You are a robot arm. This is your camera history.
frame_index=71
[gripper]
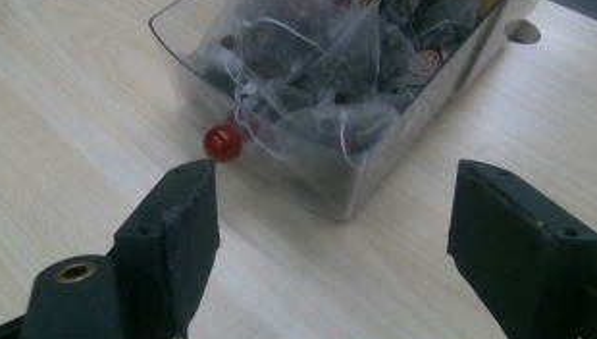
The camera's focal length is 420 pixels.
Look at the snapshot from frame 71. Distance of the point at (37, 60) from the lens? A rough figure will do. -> 25 cm
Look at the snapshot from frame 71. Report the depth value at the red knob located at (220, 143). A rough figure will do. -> 18 cm
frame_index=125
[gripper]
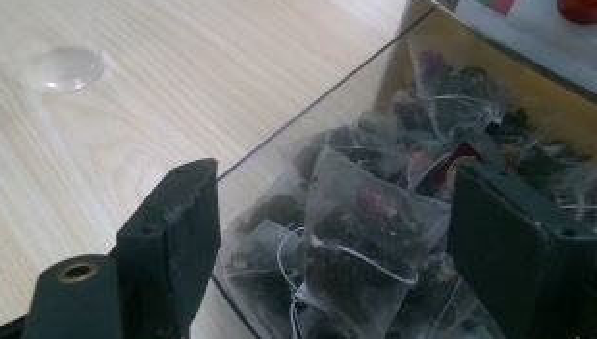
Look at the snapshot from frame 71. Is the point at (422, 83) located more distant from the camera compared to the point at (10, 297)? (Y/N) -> Y
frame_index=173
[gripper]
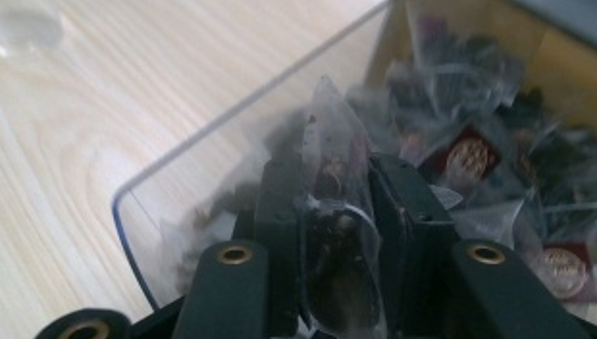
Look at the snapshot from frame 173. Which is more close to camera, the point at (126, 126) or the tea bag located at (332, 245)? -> the tea bag located at (332, 245)
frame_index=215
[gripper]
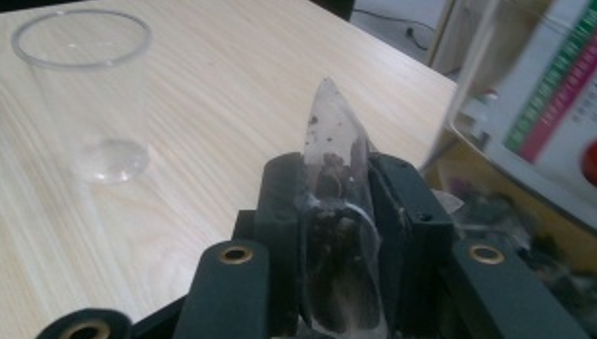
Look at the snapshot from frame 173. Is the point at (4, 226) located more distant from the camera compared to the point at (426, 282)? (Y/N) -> Y
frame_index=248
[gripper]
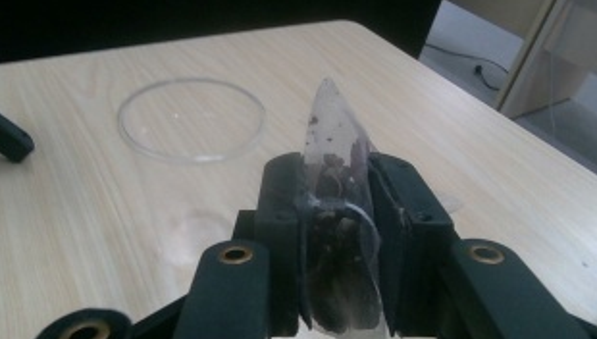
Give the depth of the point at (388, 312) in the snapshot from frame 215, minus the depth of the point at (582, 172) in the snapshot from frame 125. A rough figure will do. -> -9 cm
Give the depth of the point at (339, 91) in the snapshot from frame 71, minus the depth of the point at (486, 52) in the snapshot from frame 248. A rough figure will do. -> -179 cm
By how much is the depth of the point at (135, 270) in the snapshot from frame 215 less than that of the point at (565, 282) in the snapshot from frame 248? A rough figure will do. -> 4 cm
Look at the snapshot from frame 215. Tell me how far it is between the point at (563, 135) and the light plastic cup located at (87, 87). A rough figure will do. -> 22 cm
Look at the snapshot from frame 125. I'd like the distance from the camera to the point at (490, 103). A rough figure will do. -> 18 cm
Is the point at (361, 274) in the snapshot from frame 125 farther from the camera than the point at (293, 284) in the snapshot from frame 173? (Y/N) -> Y
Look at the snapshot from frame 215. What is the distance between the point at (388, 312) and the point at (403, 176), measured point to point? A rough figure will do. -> 3 cm
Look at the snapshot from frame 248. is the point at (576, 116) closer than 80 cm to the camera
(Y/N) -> N
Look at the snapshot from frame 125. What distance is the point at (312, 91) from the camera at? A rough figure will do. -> 29 cm
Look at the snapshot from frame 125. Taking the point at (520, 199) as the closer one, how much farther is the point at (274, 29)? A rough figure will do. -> 24 cm
